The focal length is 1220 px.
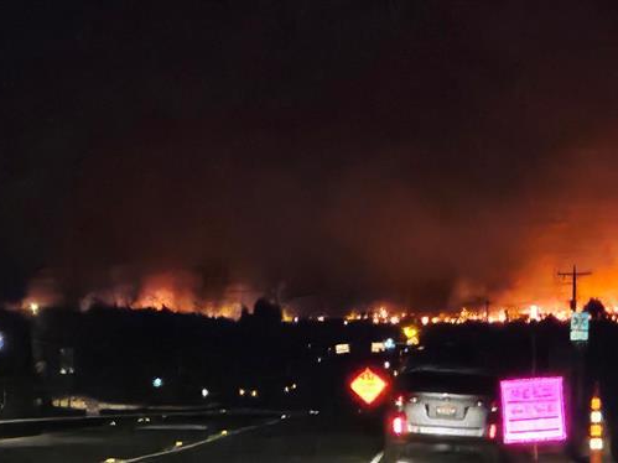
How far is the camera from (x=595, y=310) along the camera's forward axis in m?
79.6

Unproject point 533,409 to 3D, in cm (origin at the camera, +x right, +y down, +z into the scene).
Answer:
(386, 306, 2087)

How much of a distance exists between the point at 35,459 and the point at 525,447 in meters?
10.6

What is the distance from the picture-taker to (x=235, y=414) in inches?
2268

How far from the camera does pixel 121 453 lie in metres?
25.9

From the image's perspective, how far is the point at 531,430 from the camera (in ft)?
68.9

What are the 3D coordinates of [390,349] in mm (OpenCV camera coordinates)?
(3640, 5265, 54061)

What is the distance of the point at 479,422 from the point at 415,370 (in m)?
1.87

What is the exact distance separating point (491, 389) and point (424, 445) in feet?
5.35

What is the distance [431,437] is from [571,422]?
147 inches

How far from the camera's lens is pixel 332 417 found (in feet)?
147

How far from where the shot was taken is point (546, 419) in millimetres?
20665

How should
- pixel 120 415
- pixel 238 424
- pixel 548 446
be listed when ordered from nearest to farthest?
1. pixel 548 446
2. pixel 238 424
3. pixel 120 415

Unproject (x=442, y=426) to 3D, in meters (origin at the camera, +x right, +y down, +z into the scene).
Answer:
(2.48, 3.61, 22.46)

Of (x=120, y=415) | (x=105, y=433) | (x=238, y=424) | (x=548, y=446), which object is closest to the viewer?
(x=548, y=446)

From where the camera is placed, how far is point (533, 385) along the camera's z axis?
67.6ft

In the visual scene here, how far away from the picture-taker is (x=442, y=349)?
36900 millimetres

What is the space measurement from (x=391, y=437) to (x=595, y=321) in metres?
48.7

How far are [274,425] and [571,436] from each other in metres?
15.2

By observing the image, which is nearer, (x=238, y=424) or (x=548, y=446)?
(x=548, y=446)

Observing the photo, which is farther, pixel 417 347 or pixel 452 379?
pixel 417 347

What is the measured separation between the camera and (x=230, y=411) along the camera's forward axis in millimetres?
64793

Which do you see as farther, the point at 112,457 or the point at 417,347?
the point at 417,347
